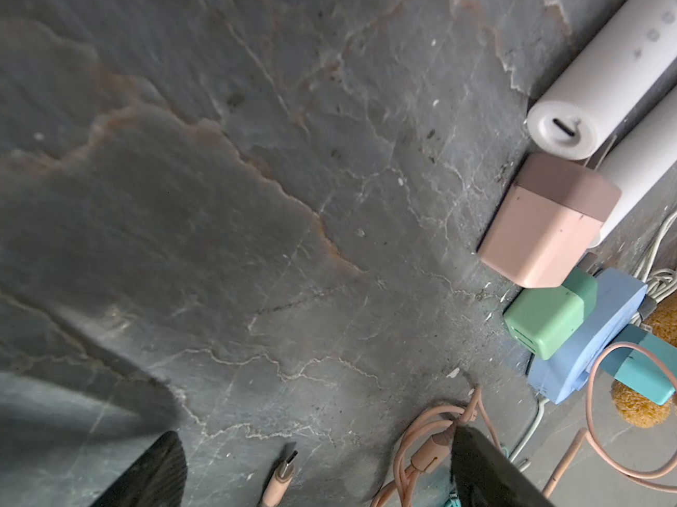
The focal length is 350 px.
The teal charger block @ (626, 364) on the left side of the tool?
(a) No (b) Yes
-> a
What left/right and up/down correction puts the pink charger @ (557, 206) dead ahead of the jaws?
(a) 88 mm right, 46 mm up (b) 88 mm right, 46 mm down (c) 88 mm left, 46 mm down (d) 88 mm left, 46 mm up
-> a
What forward advance puts the fingertips level with the teal charger block @ (626, 364)?
(a) 318 mm (b) 151 mm (c) 71 mm (d) 34 mm
-> b
Tell me the along-axis distance from the gripper's tips to the pink charger @ (557, 206).
(a) 173 mm (b) 295 mm (c) 60 mm (d) 102 mm
-> c
